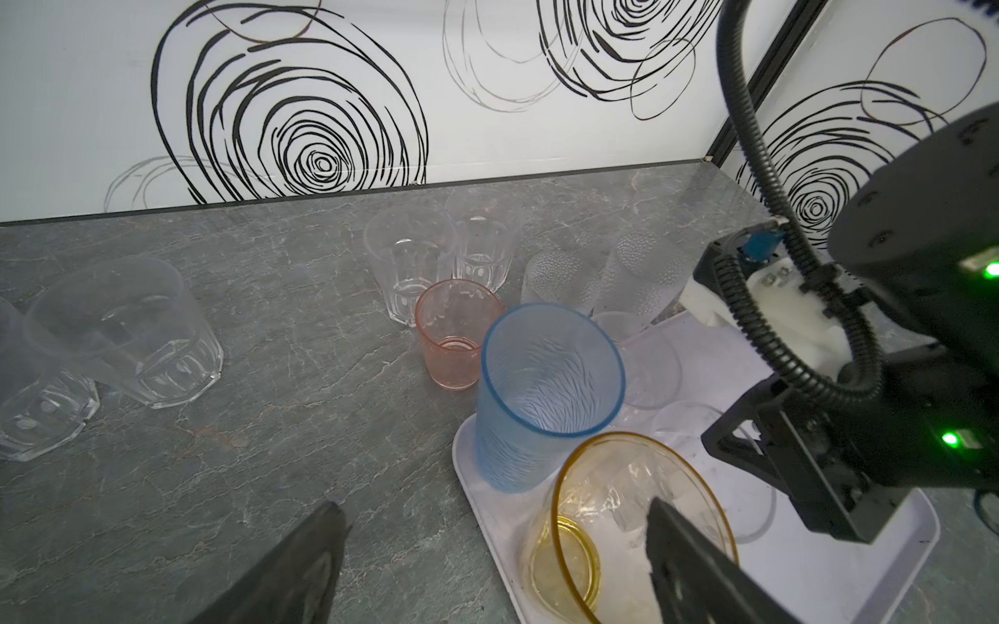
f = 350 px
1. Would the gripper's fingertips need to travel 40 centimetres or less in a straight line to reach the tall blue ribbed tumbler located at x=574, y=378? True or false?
true
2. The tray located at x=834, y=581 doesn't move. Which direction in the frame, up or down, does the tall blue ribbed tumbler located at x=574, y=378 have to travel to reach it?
down
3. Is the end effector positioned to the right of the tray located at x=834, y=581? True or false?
false
